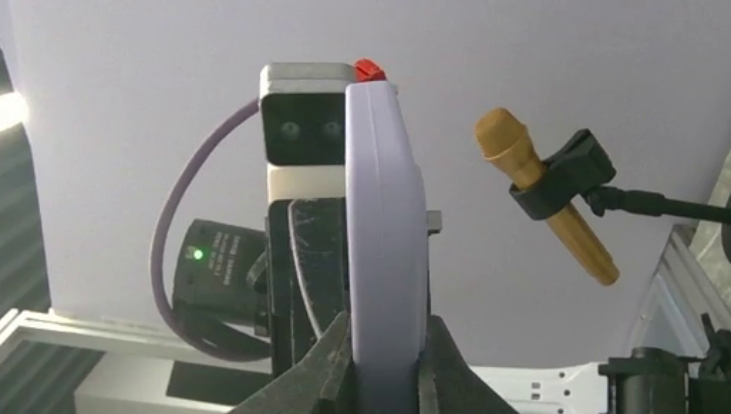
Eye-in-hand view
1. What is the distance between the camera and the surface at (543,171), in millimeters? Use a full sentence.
The camera sees the surface at (543,171) at a depth of 590 mm.
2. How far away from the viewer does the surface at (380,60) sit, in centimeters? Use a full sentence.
The surface at (380,60) is at a depth of 73.8 cm.
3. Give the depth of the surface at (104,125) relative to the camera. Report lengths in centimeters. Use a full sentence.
The distance between the lens and the surface at (104,125) is 82.6 cm.
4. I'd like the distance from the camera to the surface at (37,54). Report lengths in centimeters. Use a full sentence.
The estimated depth of the surface at (37,54) from the camera is 80.1 cm.
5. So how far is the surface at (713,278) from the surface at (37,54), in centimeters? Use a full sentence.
The actual distance between the surface at (713,278) and the surface at (37,54) is close to 85.5 cm.
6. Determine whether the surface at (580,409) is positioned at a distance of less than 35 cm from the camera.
no
